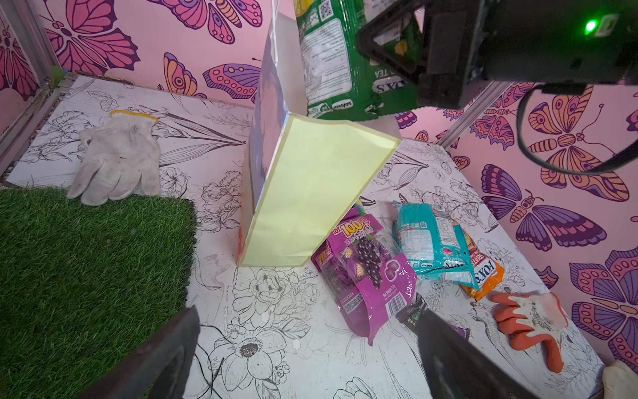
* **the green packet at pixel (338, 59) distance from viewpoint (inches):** 8.1
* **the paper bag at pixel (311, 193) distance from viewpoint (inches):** 9.1
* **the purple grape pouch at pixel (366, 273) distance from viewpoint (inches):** 13.8
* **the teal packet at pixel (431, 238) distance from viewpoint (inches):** 17.9
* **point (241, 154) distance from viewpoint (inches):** 19.5
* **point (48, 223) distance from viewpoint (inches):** 11.5
